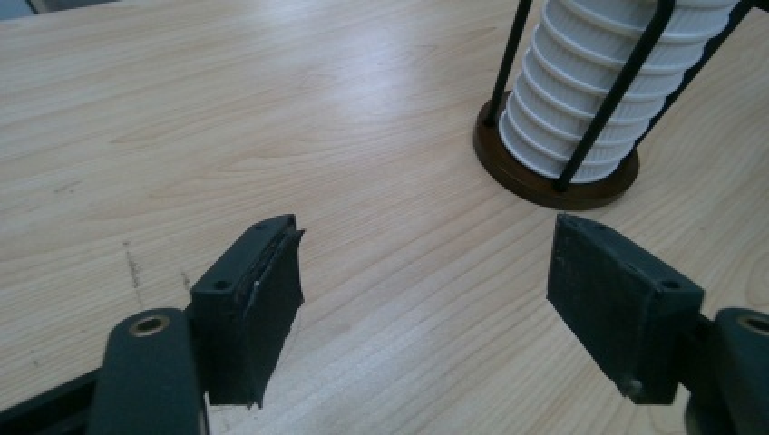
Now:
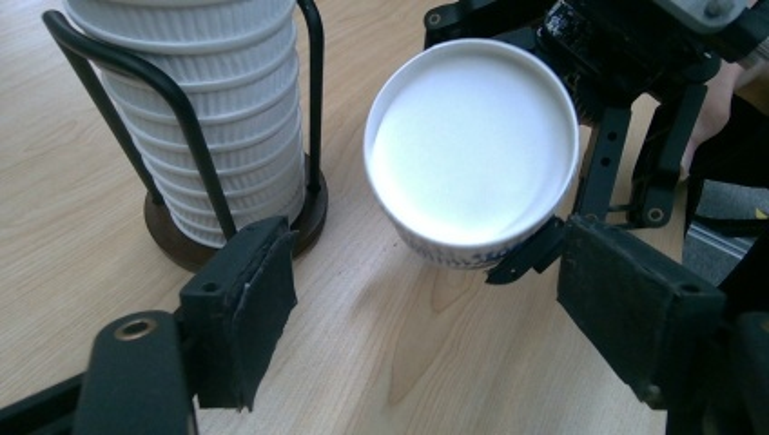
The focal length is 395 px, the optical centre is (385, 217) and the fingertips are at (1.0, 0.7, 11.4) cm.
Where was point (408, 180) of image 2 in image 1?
out of view
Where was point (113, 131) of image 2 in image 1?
[508, 40]
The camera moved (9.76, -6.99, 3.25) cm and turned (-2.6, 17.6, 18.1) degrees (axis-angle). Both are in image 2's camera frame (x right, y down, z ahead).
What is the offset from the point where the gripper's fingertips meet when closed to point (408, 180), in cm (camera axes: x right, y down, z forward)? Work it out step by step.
Match in image 1: out of view, so can't triangulate
Estimated depth ≈ 11.9 cm
Right of the camera = (x − centre x) × depth / focal length = (408 − 385) × 11.9 / 395 = 0.7 cm
Down from the camera = (y − centre y) × depth / focal length = (180 − 217) × 11.9 / 395 = -1.1 cm
From the fingertips = (right, down, depth) − fingertips = (0.7, -1.1, 11.9) − (1.0, 0.7, 11.4) = (-0.3, -1.8, 0.5) cm
If I closed now, would that point be between the fingertips? maybe
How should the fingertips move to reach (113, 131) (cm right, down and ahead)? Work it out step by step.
Match in image 1: (508, 40)
Lens distortion: small
Without the rotation = (508, 40) rotated by (2.6, -17.6, -18.1) degrees = (323, 12)
Shift in x = 323 − 113 = 210 px
Pixels from centre = 323 − 385 = -62 px
Depth = (focal length × move right − pixels from centre × move ahead) / shift = (395 × 9.76 − (-62) × 3.25) / 210 = (3855.2 − (-201.5)) / 210 = 4056.7 / 210 = 19.3 cm
Right of the camera = (x − centre x) × depth / focal length = (113 − 385) × 19.3 / 395 = -13.3 cm
Down from the camera = (y − centre y) × depth / focal length = (131 − 217) × 19.3 / 395 = -4.2 cm
From the fingertips = (right, down, depth) − fingertips = (-13.3, -4.2, 19.3) − (1.0, 0.7, 11.4) = (-14.3, -4.9, 7.9) cm
If I closed now, would that point be between the fingertips? no
